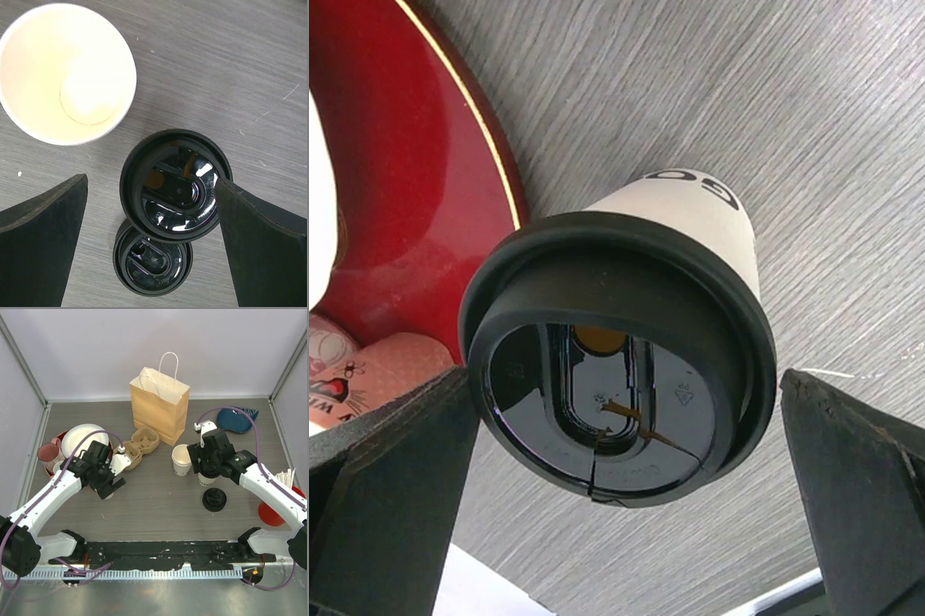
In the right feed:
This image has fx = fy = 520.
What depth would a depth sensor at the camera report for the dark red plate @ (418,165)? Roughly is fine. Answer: 252 mm
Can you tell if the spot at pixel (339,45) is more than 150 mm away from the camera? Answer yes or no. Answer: yes
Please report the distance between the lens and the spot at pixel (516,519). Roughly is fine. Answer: 373 mm
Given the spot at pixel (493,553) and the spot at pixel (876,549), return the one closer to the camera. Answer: the spot at pixel (876,549)
